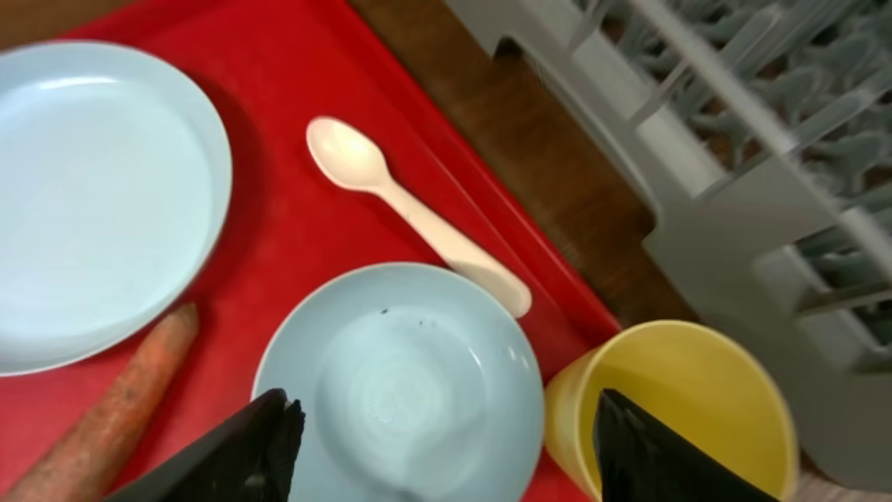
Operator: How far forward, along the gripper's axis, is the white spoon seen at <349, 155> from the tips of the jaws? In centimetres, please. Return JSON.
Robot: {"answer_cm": 18.4}
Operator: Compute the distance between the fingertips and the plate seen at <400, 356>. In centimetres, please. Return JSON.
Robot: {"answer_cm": 14.0}
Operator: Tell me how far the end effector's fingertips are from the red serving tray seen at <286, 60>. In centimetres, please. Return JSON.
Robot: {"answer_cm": 26.4}
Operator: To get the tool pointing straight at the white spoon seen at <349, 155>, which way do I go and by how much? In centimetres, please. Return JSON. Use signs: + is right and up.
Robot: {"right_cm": -5.5, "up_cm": 0.8}
